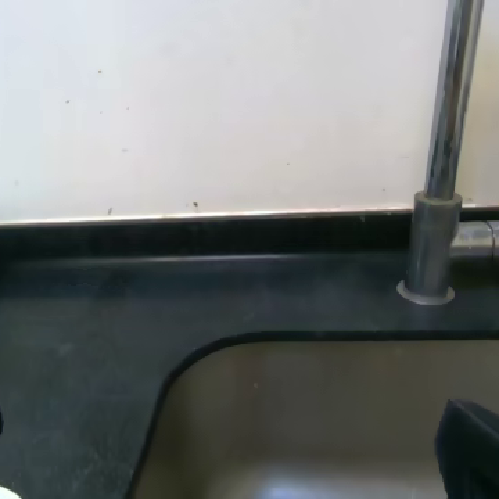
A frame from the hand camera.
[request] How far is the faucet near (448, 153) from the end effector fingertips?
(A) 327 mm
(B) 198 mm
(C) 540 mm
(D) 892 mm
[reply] (A)
